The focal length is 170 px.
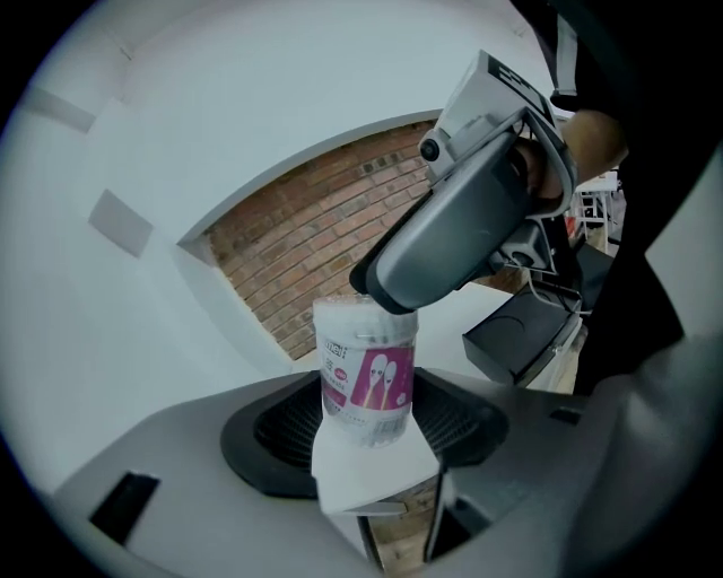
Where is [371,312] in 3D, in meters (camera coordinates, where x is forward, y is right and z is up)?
(0.067, 0.003, -0.009)

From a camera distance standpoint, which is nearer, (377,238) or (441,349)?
(441,349)

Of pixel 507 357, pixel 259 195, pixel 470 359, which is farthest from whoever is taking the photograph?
pixel 259 195

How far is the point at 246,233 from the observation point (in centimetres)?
56.1

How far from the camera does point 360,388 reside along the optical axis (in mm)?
68

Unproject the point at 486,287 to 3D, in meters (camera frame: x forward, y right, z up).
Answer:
(0.497, 0.411, 0.003)

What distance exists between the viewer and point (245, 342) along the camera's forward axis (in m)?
0.518

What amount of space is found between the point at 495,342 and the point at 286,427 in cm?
35.5

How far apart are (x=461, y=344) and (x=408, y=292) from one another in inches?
16.54

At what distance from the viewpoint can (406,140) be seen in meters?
0.600

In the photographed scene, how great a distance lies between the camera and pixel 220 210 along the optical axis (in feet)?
1.444

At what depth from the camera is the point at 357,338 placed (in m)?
0.066

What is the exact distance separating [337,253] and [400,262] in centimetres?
62.6

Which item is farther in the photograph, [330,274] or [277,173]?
[330,274]

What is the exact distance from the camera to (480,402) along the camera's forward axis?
45mm

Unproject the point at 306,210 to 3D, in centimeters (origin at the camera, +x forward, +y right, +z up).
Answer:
(59.5, -21.2, 29.5)

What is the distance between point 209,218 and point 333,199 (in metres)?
0.448

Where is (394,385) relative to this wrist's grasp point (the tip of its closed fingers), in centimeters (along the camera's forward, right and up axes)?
(-4.1, 0.6, 1.0)

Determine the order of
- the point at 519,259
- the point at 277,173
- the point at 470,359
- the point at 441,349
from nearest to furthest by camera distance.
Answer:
the point at 519,259
the point at 470,359
the point at 441,349
the point at 277,173

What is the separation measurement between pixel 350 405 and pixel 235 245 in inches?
28.56

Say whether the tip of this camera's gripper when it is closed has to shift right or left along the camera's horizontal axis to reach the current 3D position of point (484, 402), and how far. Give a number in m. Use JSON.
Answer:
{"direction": "right", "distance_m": 0.033}

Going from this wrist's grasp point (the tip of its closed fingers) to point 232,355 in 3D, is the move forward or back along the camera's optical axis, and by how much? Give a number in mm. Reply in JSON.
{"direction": "forward", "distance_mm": 344}

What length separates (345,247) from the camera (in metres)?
0.657

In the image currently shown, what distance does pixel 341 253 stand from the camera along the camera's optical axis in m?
0.660

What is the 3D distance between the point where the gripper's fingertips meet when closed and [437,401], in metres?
0.053

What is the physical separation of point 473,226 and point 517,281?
4.482ft

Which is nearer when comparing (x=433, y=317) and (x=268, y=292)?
(x=433, y=317)
